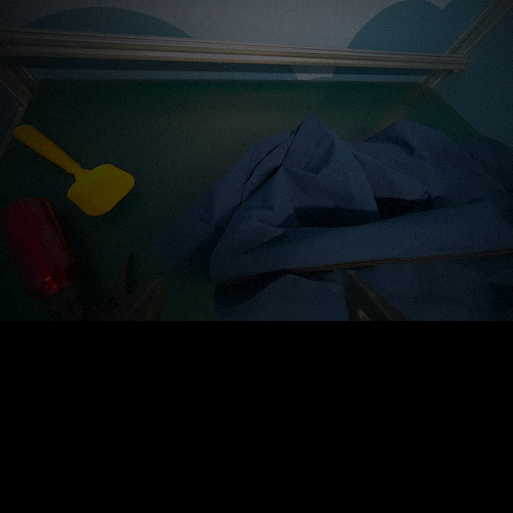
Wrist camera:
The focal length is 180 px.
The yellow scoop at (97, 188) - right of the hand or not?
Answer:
No.
